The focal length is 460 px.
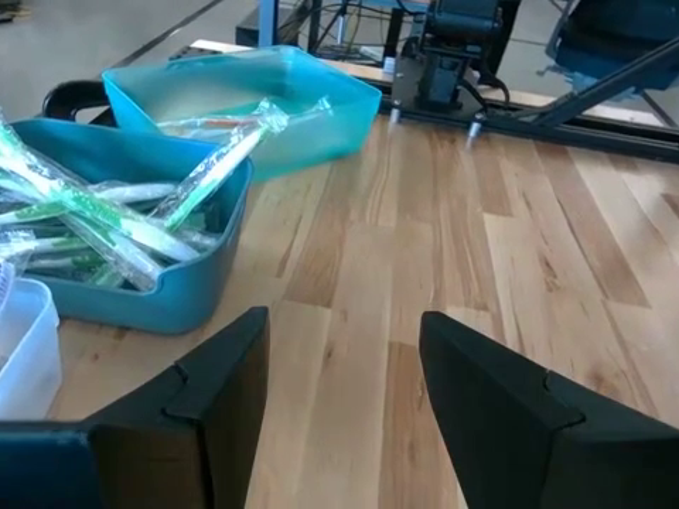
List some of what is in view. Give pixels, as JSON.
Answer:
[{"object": "teal bin", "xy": [248, 105]}]

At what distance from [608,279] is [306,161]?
12.31 inches

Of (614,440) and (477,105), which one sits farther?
(477,105)

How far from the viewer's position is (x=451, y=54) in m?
0.593

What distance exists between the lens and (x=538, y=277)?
1.364 feet

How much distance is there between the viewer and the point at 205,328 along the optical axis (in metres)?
0.316

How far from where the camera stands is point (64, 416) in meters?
0.251

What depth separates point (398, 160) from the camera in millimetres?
545

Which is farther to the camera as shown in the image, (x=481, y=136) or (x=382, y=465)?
(x=481, y=136)

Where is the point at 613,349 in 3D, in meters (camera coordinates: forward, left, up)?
(0.360, -0.207, -0.072)

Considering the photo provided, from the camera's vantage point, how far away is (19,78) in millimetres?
2515

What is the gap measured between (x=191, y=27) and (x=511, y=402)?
4.042 meters

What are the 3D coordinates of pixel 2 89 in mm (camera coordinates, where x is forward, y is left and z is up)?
(2393, 1875, 918)

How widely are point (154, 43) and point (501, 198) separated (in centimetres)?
333.3

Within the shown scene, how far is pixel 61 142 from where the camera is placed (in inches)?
13.81

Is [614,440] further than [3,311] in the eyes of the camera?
No

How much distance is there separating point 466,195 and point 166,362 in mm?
355

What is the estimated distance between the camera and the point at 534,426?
0.213 ft
